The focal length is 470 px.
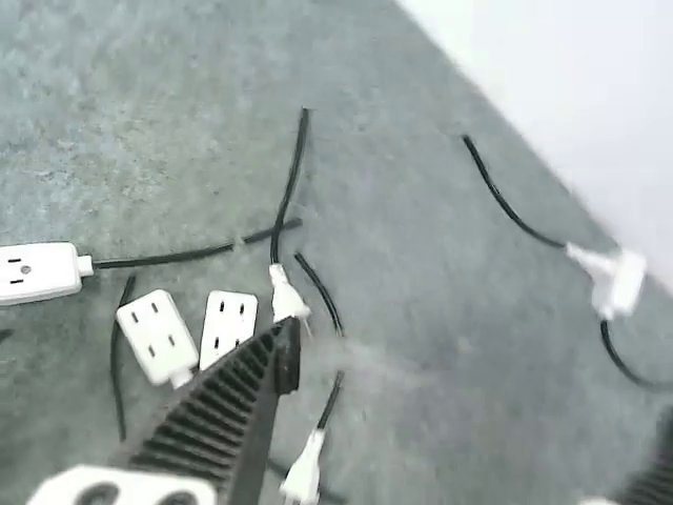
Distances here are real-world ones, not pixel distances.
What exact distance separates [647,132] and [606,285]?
12.1 centimetres

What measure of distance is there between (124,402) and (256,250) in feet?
0.395

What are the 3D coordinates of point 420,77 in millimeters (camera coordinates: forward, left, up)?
(384, -58, 142)

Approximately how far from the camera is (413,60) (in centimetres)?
38.6

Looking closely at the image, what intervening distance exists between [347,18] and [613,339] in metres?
0.334

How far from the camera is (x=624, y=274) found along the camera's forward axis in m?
0.374

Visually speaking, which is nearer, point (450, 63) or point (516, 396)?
point (516, 396)

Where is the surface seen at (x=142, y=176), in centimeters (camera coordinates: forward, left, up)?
(31.1, 13.4, 5.0)

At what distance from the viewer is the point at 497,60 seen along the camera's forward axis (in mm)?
368

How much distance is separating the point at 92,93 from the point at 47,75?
0.029 metres

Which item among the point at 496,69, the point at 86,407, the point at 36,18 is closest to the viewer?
the point at 86,407

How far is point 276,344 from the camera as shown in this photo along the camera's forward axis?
11.4 centimetres

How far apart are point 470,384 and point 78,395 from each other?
0.255 m

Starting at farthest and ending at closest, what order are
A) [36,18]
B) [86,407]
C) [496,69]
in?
[496,69], [36,18], [86,407]

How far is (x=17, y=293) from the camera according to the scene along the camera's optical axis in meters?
0.261

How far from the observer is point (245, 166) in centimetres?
33.1

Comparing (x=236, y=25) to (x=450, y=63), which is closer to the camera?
(x=236, y=25)

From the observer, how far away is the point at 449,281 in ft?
1.170

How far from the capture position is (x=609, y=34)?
0.298 metres

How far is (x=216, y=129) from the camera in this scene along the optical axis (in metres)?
0.330

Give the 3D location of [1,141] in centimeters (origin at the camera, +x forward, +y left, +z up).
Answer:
(29.1, 21.3, 6.9)

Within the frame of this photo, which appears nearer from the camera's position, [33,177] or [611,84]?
[33,177]
